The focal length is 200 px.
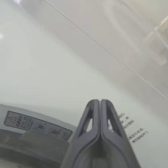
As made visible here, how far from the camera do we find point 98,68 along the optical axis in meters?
0.15

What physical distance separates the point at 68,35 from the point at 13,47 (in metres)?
0.04

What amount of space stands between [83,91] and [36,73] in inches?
1.59

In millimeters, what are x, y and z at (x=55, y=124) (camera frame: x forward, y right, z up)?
(192, -26, -37)

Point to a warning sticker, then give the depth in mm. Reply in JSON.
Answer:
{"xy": [36, 125], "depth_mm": 195}

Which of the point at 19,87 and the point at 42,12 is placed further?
the point at 19,87

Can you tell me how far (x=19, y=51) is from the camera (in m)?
0.16

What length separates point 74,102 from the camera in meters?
0.18

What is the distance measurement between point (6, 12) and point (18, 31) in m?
0.01

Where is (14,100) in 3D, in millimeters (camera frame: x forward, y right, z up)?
(189, -62, -15)

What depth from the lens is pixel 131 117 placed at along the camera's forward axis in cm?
17.2

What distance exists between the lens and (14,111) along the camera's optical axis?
0.640ft

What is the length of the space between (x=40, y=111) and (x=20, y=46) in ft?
0.21

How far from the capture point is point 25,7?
14.0 cm

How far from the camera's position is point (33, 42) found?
0.15 metres

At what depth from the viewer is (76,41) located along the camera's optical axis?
159 mm
